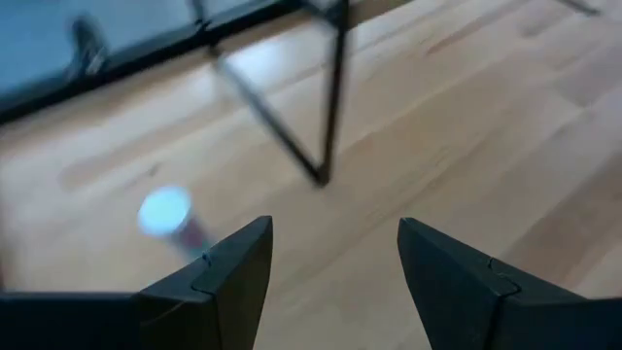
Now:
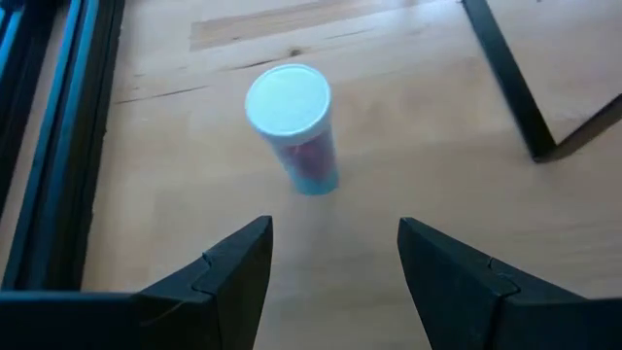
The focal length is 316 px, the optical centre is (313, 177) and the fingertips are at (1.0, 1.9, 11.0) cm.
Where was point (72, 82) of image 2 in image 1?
out of view
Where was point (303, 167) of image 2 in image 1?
[189, 240]
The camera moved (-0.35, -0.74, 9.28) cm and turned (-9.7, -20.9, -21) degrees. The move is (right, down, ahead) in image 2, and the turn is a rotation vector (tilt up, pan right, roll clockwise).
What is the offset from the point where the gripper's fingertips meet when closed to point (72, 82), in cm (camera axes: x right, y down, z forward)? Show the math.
Same point in image 1: out of view, so can't triangulate
Depth by eye ~ 16.7 cm
Right of the camera ~ -12.9 cm
Down from the camera ~ -5.1 cm
Offset = (right, down, depth) - fingertips = (-12.9, -5.1, 16.7) - (1.0, 1.9, 11.0) = (-13.9, -7.0, 5.7) cm
Between the fingers? no
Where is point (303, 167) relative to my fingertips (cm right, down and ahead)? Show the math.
Same point in image 1: (189, 240)
Lens distortion: small
With the camera's turn undone = (189, 240) rotated by (9.7, 20.9, 21) degrees = (305, 159)
Disparity in y = 159 - 167 = -8 px, too small to triangulate
Depth by eye ~ 11.1 cm
Right of the camera = (x - centre x) * depth / focal length = (303 - 313) * 11.1 / 316 = -0.4 cm
Down from the camera = (y - centre y) * depth / focal length = (167 - 177) * 11.1 / 316 = -0.4 cm
Offset = (right, down, depth) - fingertips = (-0.4, -0.4, 11.1) - (1.0, 1.9, 11.0) = (-1.4, -2.3, 0.1) cm
Between the fingers? no
